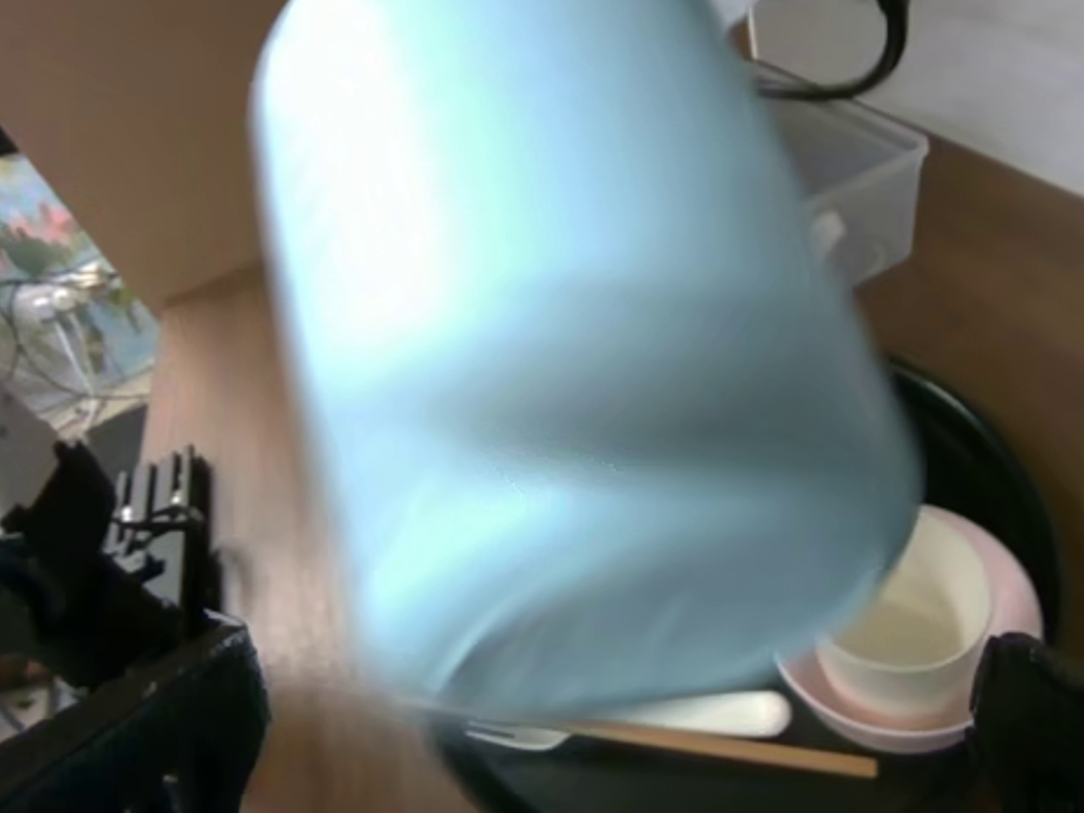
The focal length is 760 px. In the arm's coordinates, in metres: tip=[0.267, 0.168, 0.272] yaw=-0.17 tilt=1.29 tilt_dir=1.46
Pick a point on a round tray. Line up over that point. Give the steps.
Round tray: pixel (593, 776)
Spot straight below the gripper: (619, 669)
Gap right in the picture ≈ -0.074 m
Gap up in the picture ≈ 0.105 m (measured in the arm's xy plane; from this camera angle, the point appears below the landing spot)
Picture right, in the arm's axes = (cos(yaw), sin(yaw)) = (cos(-0.17), sin(-0.17)) = (0.986, -0.169)
Picture up, in the arm's axes = (-sin(yaw), cos(yaw)) = (0.169, 0.986)
Move = gap right * picture right + gap up * picture up = -0.074 * (0.986, -0.169) + 0.105 * (0.169, 0.986) = (-0.055, 0.116) m
New position = tip + move = (0.267, 0.168) + (-0.055, 0.116) = (0.212, 0.284) m
Distance to move = sqrt((-0.055)^2 + 0.116^2) = 0.128 m
Already lined up (within 0.02 m)? 0.128 >= 0.02, so no
